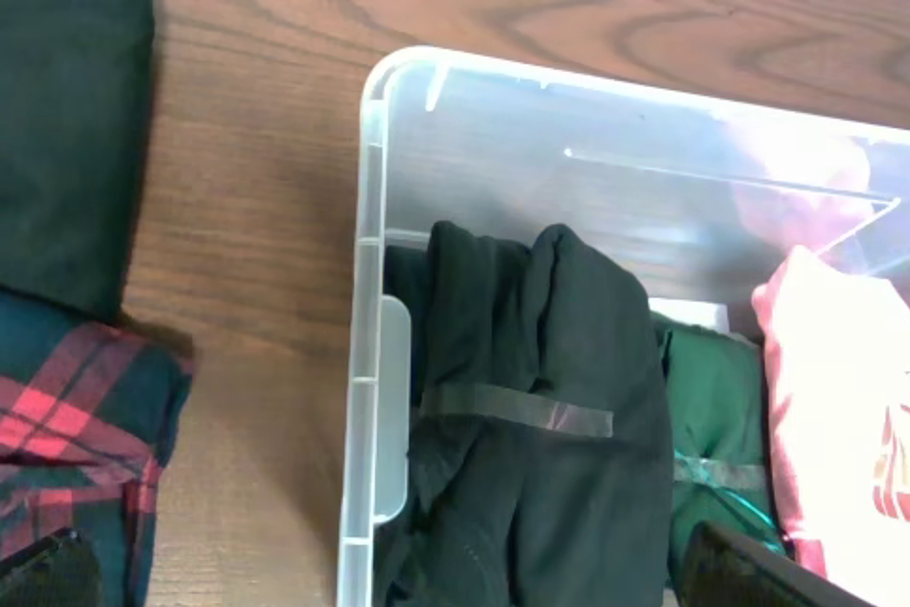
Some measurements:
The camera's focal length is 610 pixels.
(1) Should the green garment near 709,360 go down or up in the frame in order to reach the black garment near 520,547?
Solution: Down
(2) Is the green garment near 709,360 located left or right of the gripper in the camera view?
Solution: Right
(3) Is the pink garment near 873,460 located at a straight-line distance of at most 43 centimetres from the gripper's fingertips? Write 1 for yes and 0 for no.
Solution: 1
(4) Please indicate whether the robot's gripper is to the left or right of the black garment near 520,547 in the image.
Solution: Left
